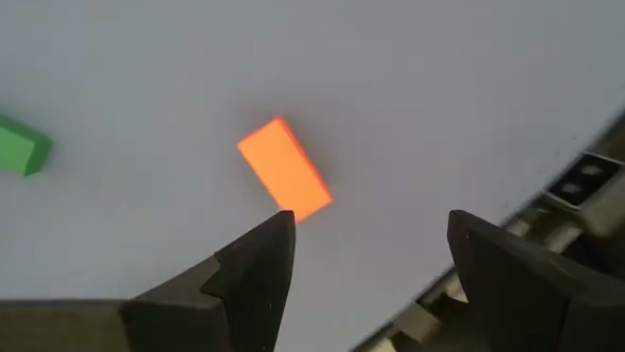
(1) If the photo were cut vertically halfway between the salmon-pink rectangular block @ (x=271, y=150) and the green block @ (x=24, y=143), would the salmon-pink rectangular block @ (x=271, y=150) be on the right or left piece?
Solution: Right
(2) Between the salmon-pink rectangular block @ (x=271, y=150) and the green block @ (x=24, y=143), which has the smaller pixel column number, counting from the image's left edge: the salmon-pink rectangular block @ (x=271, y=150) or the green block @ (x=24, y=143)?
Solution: The green block
